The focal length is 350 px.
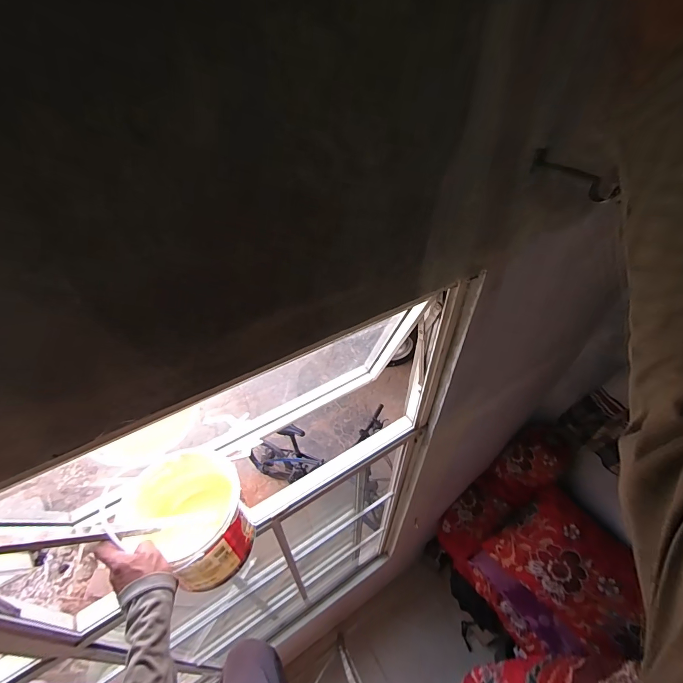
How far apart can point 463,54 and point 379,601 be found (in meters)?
2.470

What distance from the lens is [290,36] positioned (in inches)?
9.07

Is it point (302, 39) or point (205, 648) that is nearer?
point (302, 39)

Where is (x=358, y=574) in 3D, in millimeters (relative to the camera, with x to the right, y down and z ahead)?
(79, 1050, 1568)

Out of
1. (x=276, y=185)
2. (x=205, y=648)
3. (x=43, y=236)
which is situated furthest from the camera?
(x=205, y=648)

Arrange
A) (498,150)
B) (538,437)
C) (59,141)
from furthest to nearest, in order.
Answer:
(538,437)
(498,150)
(59,141)

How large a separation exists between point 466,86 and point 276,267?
24.7cm

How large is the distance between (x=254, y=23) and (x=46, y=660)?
897mm

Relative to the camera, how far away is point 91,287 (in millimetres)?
249

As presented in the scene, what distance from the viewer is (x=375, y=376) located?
2.938 feet

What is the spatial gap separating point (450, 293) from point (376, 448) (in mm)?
434

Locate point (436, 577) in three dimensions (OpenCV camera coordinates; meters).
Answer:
(0.536, 1.332, 1.964)

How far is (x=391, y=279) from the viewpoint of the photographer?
42.4cm

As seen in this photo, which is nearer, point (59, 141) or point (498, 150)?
point (59, 141)

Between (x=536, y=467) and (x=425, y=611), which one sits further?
(x=425, y=611)

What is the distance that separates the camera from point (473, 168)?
1.302 ft

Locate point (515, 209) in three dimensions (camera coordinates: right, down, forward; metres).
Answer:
(0.238, -0.181, 0.477)

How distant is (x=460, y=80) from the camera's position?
319mm

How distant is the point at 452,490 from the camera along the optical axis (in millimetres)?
1634

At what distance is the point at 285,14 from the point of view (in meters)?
0.223

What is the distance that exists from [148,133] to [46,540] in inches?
20.13

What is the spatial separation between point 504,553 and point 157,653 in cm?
144.7

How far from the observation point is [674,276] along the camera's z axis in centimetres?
22.0
